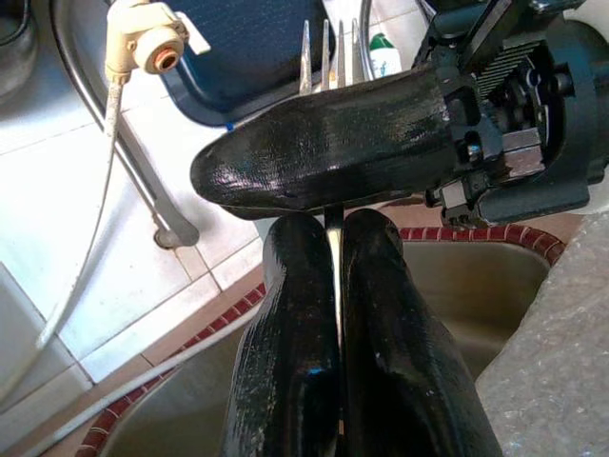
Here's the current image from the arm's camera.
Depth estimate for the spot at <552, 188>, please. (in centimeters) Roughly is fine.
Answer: Maybe 10 centimeters.
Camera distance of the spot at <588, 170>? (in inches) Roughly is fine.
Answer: Roughly 4 inches from the viewpoint.
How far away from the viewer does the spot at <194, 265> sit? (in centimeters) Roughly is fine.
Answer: The camera is 54 centimeters from the spot at <194, 265>.
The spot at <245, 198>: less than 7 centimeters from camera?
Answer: no
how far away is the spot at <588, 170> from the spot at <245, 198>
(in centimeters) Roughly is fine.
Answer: Estimated: 9 centimeters.
